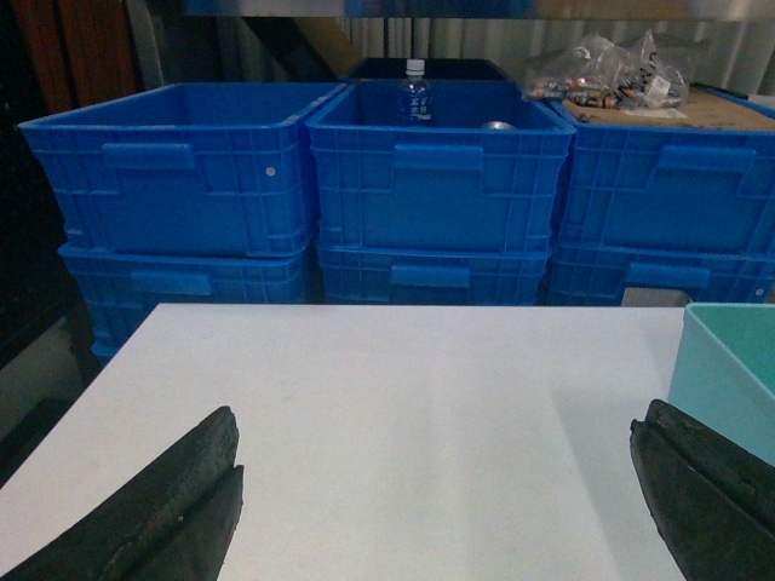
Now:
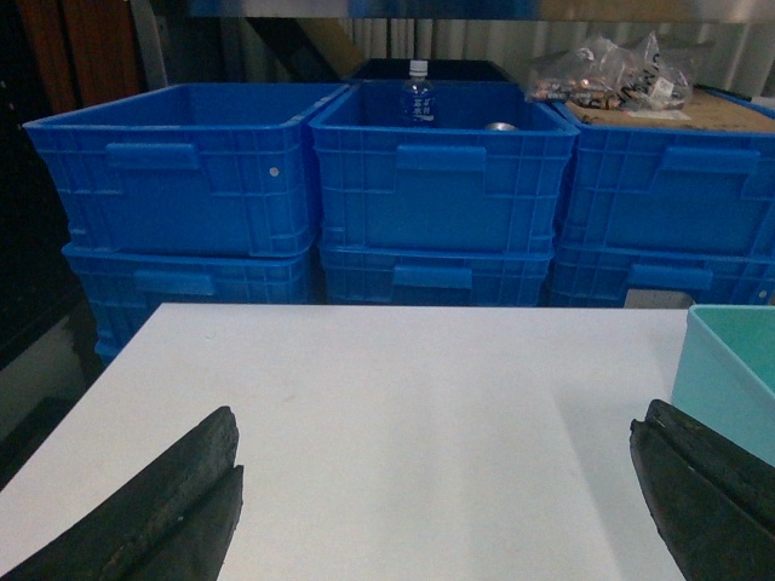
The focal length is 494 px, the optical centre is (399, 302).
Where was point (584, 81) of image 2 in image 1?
[580, 80]
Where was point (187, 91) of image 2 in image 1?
[183, 91]
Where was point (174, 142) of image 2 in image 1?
[171, 141]
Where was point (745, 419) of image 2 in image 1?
[741, 417]
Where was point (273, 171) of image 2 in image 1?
[269, 170]
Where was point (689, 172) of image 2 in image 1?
[686, 170]
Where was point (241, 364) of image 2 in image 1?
[238, 364]
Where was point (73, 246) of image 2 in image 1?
[69, 246]
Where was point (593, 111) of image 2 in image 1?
[590, 110]
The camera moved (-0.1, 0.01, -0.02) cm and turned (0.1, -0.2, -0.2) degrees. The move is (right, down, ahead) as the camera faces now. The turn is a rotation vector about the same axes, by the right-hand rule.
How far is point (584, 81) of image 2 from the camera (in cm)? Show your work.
Same point in image 1: (580, 80)
Lens distortion: small
With the camera's turn undone = (580, 80) rotated by (-0.1, 0.2, 0.2) degrees = (583, 81)
Disparity in x = 583 - 584 = -1 px, too small to triangulate
Estimated depth ≈ 76.5 cm
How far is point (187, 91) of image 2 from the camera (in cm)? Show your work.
Same point in image 1: (183, 91)
Lens distortion: small
With the camera's turn undone = (183, 91) rotated by (-0.1, 0.2, 0.2) degrees = (186, 92)
Disparity in x = 186 - 187 = -1 px, too small to triangulate
Estimated depth ≈ 87.3 cm
